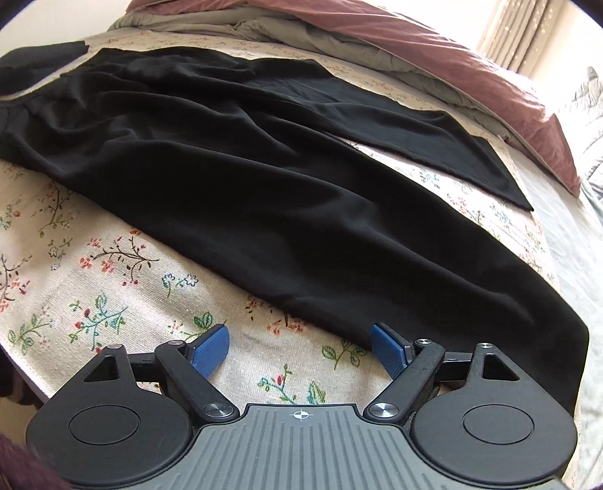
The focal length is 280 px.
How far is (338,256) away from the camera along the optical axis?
189 mm

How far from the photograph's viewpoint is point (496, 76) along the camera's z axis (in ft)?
1.68

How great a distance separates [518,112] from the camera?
51.6 centimetres

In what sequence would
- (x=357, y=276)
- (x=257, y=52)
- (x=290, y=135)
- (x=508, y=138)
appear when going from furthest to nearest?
(x=508, y=138), (x=257, y=52), (x=290, y=135), (x=357, y=276)

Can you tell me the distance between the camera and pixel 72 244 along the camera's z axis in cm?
15.5

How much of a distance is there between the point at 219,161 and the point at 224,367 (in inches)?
5.58

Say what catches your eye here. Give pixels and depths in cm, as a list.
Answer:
- black pants (264,181): 19.8 cm

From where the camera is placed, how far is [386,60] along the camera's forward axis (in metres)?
0.57

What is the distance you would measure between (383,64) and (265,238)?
67.3 cm

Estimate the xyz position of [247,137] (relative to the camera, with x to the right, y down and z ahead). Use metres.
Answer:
(-0.053, -0.117, 0.249)

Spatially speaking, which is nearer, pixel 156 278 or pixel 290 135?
pixel 156 278

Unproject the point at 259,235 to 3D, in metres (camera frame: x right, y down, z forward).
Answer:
(-0.030, -0.016, 0.189)

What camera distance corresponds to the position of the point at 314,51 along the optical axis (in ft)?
1.93

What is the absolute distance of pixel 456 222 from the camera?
222 mm

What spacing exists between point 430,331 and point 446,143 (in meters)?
0.37

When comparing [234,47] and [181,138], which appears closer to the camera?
[181,138]

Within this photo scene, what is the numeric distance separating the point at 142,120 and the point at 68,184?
0.14 m

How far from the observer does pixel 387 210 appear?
0.23m
